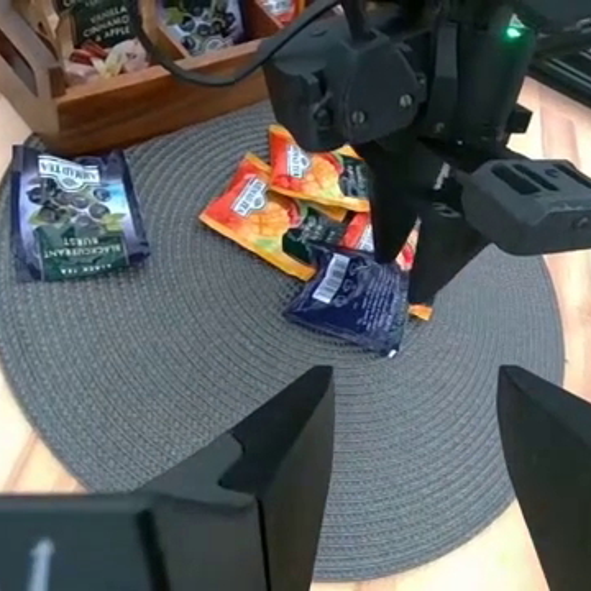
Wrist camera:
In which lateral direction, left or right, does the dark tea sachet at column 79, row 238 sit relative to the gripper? From what I can see, left.
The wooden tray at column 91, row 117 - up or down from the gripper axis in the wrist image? Camera frame says up.
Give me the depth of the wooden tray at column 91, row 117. The depth is 28 cm.
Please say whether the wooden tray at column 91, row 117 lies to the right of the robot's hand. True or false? false
